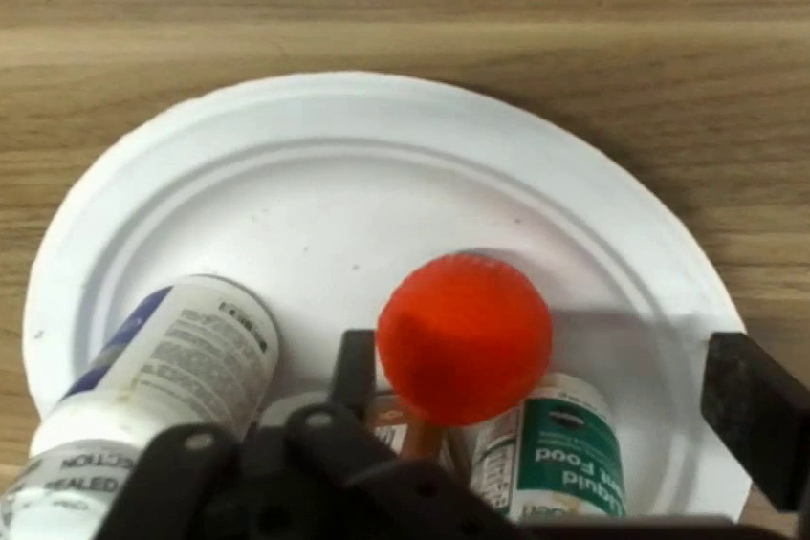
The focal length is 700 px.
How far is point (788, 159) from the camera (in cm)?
17.2
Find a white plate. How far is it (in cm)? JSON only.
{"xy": [305, 181], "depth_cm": 19.2}
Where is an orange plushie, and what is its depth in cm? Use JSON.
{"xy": [462, 331], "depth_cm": 17.0}
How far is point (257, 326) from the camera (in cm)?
20.9
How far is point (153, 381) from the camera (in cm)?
17.0
